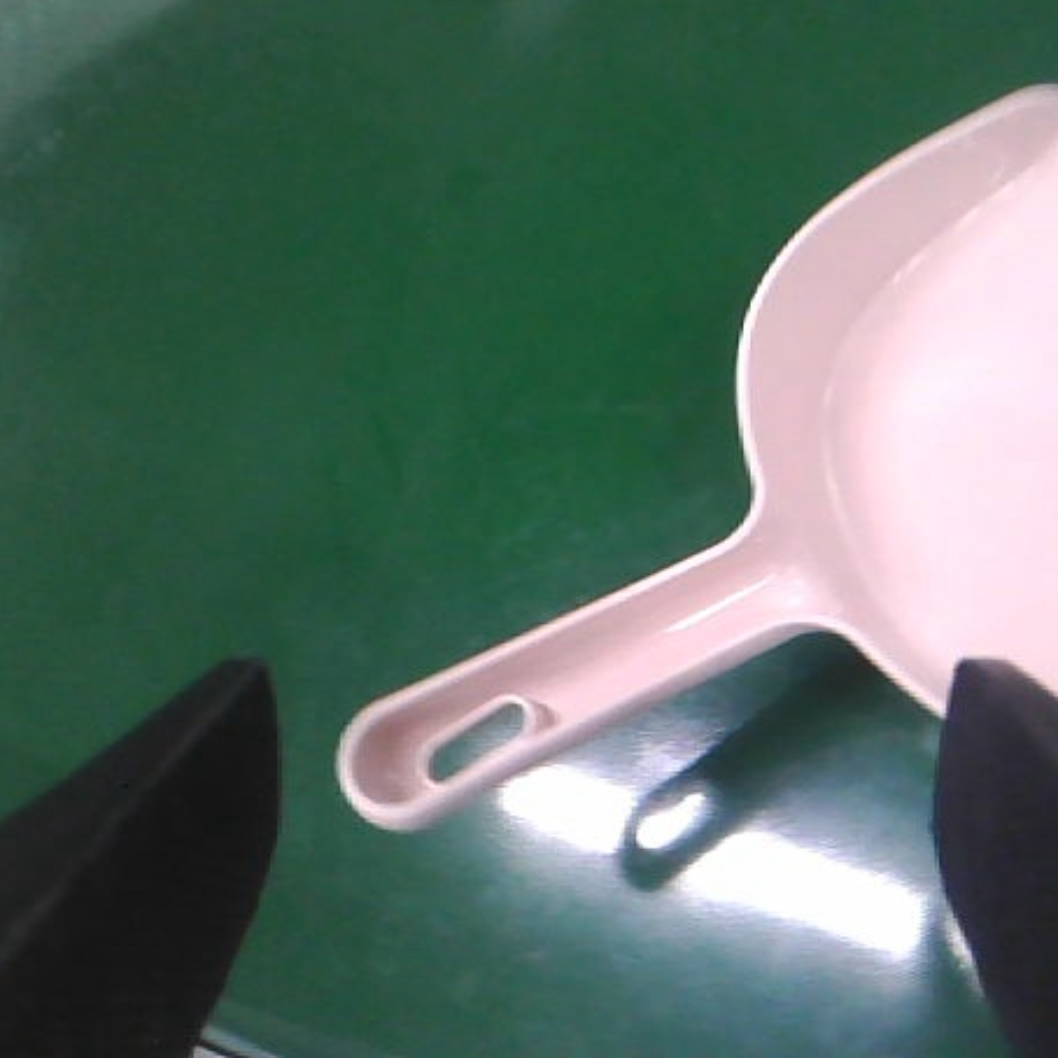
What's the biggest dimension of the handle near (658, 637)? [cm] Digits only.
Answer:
12.2
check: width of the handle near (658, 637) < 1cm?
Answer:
Nope.
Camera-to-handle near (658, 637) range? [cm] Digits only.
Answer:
29.3
